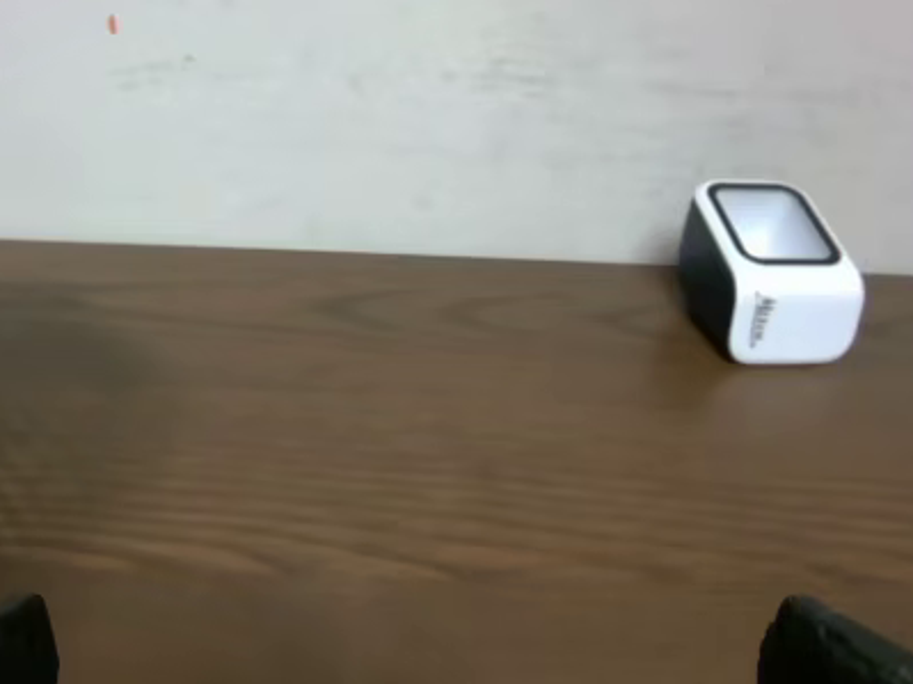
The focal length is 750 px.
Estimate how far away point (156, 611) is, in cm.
29.5
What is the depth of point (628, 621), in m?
0.302
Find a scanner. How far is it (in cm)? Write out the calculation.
Position in the image: (776, 271)
Edge pixels: (676, 273), (859, 273)
Size in the image = 859 - 676 = 183 px
Real size: about 11.8 cm
Depth = focal length * real size / size in the image = 750 * 11.8 / 183 = 48.4 cm
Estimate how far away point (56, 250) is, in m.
0.585
